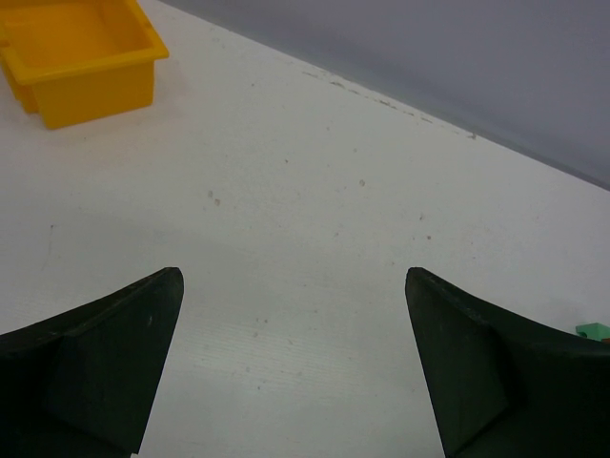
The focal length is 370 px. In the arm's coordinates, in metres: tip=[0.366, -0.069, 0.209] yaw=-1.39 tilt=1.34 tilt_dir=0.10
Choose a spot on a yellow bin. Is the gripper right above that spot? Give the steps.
Yellow bin: pixel (98, 48)
Where the gripper would land: (216, 365)
Gap right in the image ≈ -0.165 m
Gap up in the image ≈ 0.313 m
Image right, in the arm's axes = (cos(yaw), sin(yaw)) = (cos(-1.39), sin(-1.39)) = (0.180, -0.984)
Image up, in the arm's axes = (-sin(yaw), cos(yaw)) = (0.984, 0.180)
Move = gap right * image right + gap up * image up = -0.165 * (0.180, -0.984) + 0.313 * (0.984, 0.180) = (0.278, 0.219) m
Goal = tip + move = (0.366, -0.069) + (0.278, 0.219) = (0.644, 0.150) m
Distance to move = sqrt(0.278^2 + 0.219^2) = 0.354 m
Lined up (within 0.02 m)? 0.354 >= 0.02, so no
